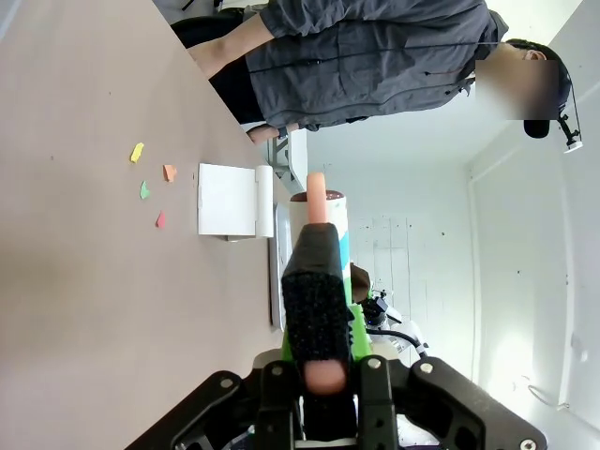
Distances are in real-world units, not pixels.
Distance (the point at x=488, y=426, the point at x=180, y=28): 892 mm
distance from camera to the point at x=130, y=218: 300 mm
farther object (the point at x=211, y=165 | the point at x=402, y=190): The point at x=402, y=190
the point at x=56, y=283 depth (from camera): 198 mm
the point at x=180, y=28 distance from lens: 665 mm
